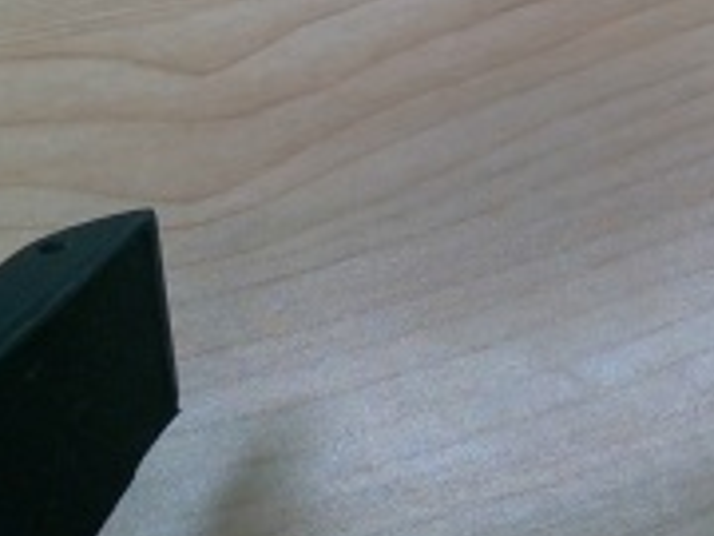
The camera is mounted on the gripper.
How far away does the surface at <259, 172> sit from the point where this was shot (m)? 0.132 metres.
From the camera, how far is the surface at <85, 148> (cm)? 13.9 centimetres.
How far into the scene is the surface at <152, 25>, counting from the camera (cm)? 15.0 centimetres.
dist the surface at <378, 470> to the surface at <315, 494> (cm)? 0.8 centimetres.
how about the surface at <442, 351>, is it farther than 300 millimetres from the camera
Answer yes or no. No.
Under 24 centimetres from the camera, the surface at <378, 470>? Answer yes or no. Yes.
